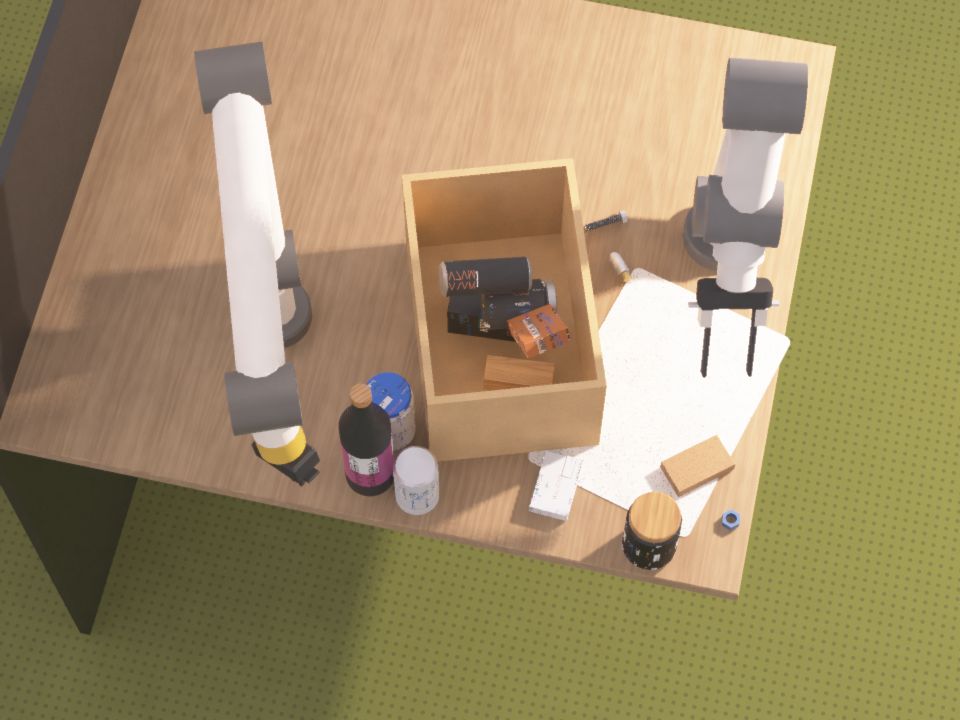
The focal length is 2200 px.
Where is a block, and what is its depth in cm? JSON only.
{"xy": [516, 373], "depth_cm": 338.1}
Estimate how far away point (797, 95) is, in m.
2.862
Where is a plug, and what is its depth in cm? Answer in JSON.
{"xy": [620, 266], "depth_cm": 348.1}
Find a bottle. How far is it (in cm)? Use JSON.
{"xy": [366, 444], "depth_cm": 316.4}
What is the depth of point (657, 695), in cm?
418.3
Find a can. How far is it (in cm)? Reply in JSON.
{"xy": [485, 276], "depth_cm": 326.9}
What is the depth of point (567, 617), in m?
4.248
